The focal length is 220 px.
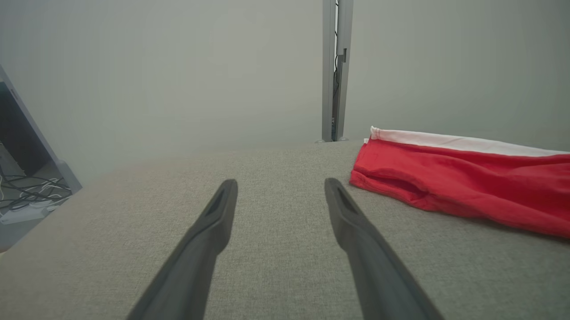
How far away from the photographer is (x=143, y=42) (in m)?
0.547

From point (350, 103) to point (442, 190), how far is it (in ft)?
1.598

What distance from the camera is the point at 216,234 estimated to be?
0.077 meters

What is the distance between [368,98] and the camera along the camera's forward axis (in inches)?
25.02

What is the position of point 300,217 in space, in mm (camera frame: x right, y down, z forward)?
(17, 53, 237)

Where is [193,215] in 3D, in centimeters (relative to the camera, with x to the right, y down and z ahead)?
(-10.8, 5.6, 25.8)

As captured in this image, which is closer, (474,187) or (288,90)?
(474,187)

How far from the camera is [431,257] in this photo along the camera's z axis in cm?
18.3

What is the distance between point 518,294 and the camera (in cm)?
15.3

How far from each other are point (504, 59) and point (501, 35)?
0.069m

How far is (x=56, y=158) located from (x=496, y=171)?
1.128m

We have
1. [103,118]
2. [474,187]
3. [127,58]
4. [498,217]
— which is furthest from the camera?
[103,118]

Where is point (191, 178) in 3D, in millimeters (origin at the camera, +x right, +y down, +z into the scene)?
(-144, 16, 336)

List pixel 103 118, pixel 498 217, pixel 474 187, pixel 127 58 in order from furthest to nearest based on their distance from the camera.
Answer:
pixel 103 118, pixel 127 58, pixel 474 187, pixel 498 217

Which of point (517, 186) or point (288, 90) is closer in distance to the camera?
point (517, 186)

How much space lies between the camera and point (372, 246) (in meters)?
0.067

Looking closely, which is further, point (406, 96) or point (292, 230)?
point (406, 96)

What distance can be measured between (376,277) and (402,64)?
0.680m

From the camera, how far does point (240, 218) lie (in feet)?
0.810

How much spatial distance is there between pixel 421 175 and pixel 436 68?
0.525 m

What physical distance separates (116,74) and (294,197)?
642mm

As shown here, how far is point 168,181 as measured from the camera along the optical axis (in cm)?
33.8

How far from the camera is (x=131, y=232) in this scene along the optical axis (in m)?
0.247
